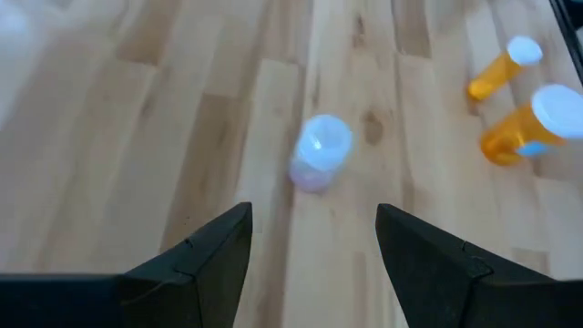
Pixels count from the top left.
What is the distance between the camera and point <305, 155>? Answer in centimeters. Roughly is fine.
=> The camera is separated from point <305, 155> by 19 centimeters.
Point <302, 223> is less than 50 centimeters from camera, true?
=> yes
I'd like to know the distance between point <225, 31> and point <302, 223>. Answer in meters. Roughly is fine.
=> The real-world distance between point <225, 31> and point <302, 223> is approximately 0.20 meters.
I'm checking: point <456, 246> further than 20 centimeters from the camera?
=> no
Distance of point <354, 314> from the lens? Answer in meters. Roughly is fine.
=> Point <354, 314> has a depth from the camera of 0.20 meters.
